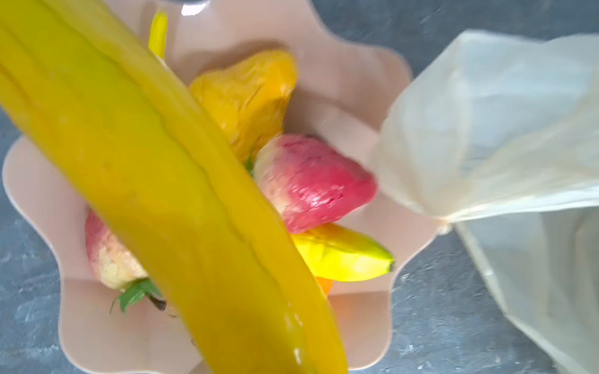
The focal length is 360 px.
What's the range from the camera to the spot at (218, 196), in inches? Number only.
2.7
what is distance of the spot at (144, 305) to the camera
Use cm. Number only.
22.9
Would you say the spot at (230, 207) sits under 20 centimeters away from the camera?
yep
